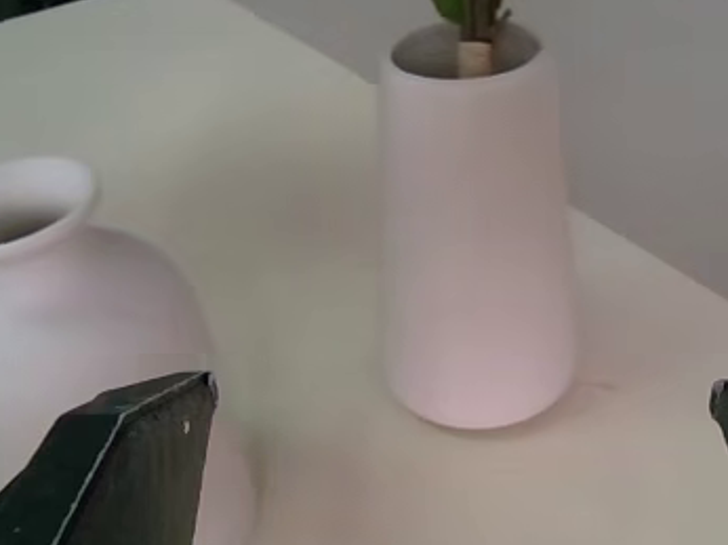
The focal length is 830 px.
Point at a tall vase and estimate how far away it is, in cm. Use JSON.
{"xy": [480, 318], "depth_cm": 28.4}
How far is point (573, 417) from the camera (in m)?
0.327
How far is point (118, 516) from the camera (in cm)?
7.2
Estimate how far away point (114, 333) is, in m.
0.213
